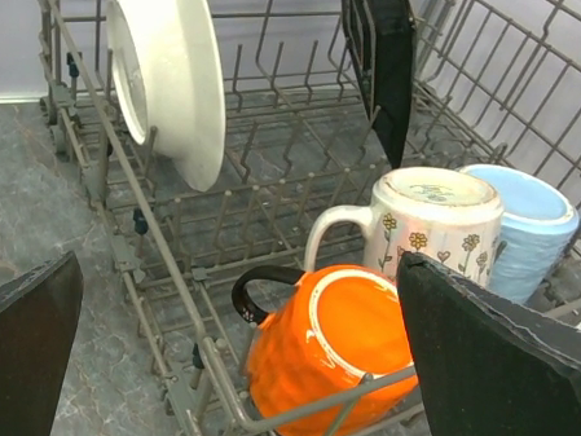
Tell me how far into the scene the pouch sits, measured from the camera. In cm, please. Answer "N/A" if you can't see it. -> N/A
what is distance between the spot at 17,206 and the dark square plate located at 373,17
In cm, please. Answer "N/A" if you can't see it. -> 34.7
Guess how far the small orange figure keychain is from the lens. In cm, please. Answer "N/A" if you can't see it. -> N/A
